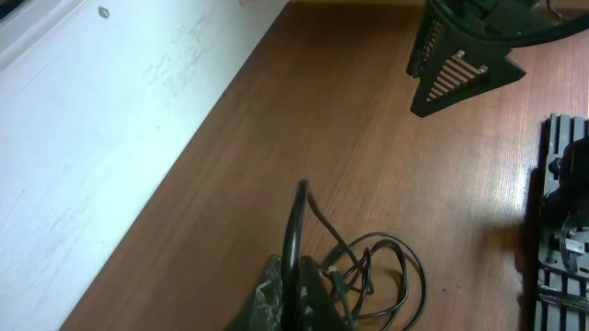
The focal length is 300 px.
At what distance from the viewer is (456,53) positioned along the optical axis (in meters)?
0.216

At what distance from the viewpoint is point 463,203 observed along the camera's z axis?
0.529 meters

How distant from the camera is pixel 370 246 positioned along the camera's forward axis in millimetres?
527

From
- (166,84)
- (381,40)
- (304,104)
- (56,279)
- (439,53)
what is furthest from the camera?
(381,40)

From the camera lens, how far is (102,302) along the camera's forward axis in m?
0.589

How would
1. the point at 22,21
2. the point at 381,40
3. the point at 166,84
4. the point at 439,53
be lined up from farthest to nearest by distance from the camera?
1. the point at 381,40
2. the point at 166,84
3. the point at 22,21
4. the point at 439,53

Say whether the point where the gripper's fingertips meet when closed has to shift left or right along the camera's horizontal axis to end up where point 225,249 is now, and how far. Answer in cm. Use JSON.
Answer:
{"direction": "left", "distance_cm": 13.7}

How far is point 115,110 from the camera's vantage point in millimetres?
583

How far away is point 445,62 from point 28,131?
1.932 ft

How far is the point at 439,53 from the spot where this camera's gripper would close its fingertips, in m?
0.203

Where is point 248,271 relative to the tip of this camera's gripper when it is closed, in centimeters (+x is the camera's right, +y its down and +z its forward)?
(-8.6, 16.2, 45.8)

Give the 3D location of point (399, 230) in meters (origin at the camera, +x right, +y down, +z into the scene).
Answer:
(0.186, 0.114, 0.530)

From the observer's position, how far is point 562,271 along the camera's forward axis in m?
0.422

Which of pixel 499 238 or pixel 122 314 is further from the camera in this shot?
pixel 122 314

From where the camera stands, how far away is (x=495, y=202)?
51.7cm

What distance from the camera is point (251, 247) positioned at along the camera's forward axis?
0.577 meters

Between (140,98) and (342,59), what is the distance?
50.8 cm

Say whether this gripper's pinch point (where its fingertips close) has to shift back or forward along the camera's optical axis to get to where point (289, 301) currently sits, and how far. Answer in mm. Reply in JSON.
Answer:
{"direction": "back", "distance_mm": 25}

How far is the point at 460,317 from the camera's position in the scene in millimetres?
442

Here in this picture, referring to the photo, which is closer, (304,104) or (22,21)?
(22,21)

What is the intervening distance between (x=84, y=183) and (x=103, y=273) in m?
0.204

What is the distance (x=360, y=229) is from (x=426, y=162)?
0.191 metres

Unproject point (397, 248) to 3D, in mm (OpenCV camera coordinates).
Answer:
(176, 142, 512)

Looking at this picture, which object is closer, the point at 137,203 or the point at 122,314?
the point at 122,314

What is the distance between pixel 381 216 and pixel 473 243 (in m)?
0.153

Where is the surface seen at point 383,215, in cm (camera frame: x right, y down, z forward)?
(16.3, 9.1, 55.1)

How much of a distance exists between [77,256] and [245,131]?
1.433ft
